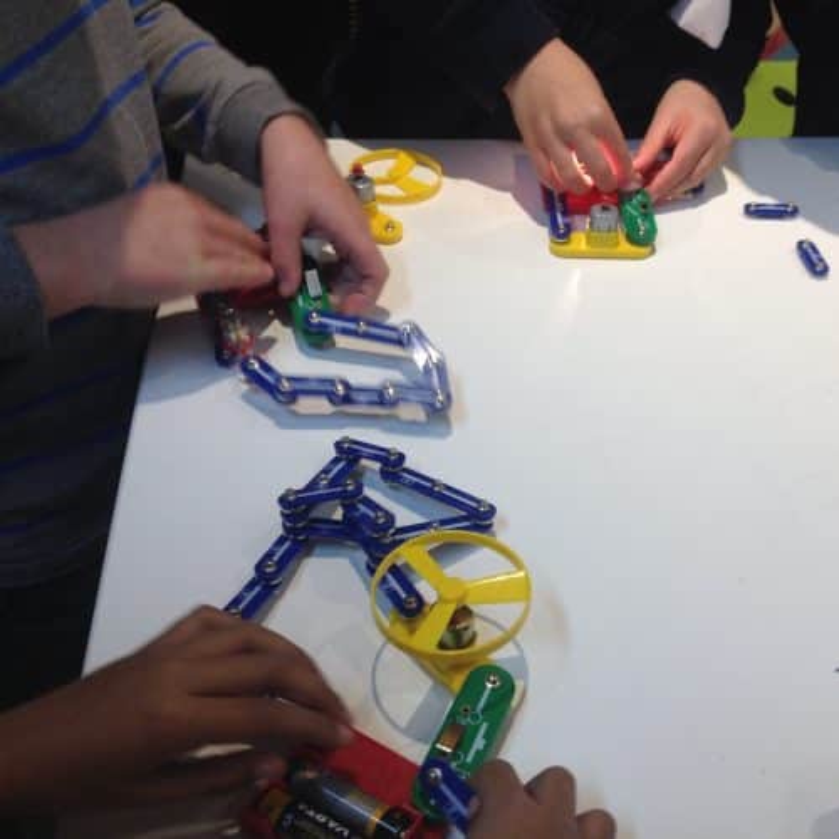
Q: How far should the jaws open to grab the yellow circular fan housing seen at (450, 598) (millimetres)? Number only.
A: 72
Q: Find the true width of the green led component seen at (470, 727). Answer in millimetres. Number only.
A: 25
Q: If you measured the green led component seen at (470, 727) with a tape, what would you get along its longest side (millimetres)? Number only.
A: 71
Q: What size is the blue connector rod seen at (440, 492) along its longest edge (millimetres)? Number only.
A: 60
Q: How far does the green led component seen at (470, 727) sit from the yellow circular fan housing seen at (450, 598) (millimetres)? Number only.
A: 64
